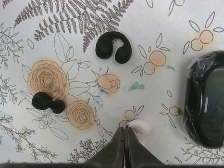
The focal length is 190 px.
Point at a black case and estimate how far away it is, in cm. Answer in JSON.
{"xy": [218, 106], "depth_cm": 11.9}
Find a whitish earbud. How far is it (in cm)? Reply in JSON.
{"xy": [141, 126], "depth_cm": 15.6}
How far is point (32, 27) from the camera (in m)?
0.159
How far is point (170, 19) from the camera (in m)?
0.135
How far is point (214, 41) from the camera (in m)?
0.133
